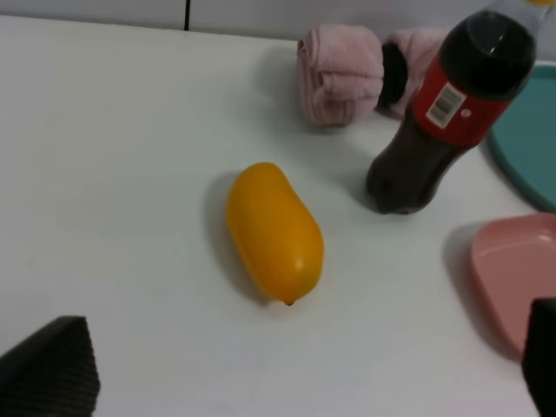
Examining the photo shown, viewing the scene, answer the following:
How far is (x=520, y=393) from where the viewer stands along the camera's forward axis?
0.419 meters

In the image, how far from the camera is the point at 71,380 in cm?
11.0

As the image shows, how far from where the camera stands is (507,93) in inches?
13.47

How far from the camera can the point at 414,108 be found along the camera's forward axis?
387mm

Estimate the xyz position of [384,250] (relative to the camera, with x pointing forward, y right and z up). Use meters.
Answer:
(0.462, 0.090, -0.035)

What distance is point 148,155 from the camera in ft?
1.508

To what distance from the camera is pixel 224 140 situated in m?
0.486

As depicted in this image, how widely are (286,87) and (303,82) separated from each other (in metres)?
0.045

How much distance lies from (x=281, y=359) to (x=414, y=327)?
11.6 centimetres

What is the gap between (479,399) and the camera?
0.410 metres

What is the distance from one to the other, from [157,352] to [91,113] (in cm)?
22.3

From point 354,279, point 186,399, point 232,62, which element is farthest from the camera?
point 232,62

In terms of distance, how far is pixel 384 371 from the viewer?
40.5cm

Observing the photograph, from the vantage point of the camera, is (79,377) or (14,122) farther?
(14,122)

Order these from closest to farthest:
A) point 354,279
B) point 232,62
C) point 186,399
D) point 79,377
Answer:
point 79,377, point 186,399, point 354,279, point 232,62

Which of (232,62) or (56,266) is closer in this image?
(56,266)

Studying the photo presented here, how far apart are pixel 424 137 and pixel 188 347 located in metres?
0.231

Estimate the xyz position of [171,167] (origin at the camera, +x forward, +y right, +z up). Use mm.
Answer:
(458, -96, 38)

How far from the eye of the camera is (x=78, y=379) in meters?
0.113

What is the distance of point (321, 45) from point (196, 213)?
18.6 cm

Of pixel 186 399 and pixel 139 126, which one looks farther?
pixel 139 126

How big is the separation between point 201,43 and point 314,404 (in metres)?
0.364

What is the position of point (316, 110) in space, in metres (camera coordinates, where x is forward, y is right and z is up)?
(0.493, 0.032, 0.094)
